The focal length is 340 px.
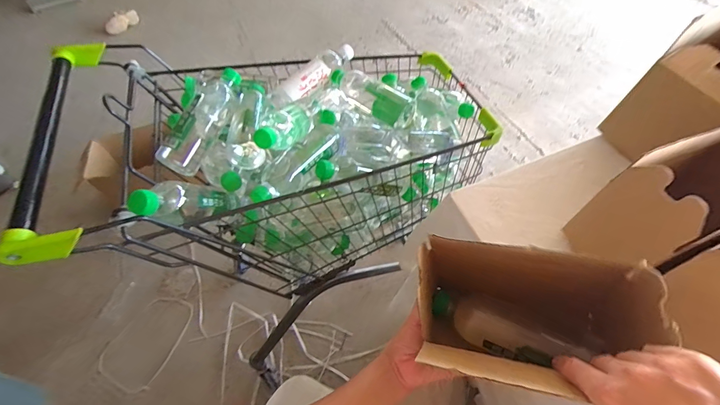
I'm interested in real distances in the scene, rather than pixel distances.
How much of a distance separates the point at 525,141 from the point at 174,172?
1564 millimetres

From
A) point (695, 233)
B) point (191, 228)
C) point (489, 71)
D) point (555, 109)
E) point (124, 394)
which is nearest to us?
point (695, 233)

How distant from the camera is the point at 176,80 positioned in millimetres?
715

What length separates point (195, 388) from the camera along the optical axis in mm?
1187

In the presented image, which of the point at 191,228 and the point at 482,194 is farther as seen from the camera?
the point at 482,194

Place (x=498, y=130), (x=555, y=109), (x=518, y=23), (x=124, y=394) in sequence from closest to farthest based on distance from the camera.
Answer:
(x=498, y=130) → (x=124, y=394) → (x=555, y=109) → (x=518, y=23)

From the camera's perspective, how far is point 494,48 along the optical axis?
6.973 ft

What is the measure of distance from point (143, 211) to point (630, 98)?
2.485 feet

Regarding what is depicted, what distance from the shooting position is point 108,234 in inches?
17.29

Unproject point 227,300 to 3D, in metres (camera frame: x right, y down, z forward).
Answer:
(-0.502, 0.373, 1.307)

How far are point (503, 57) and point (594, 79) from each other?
0.49 m

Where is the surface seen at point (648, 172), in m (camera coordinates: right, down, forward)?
(0.326, -0.034, 0.390)

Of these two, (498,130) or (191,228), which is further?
(498,130)

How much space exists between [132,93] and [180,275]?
1039mm

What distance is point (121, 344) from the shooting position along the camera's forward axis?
4.170ft

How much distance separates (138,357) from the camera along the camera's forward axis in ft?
4.14

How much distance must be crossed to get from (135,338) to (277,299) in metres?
0.54

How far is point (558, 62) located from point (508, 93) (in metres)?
0.44

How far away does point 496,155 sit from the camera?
1.60 meters

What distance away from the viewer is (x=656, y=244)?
399mm

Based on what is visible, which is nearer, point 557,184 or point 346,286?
point 557,184

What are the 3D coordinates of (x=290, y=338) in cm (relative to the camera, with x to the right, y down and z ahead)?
(-23.7, 46.7, 118.3)

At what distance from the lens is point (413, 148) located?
67.4cm
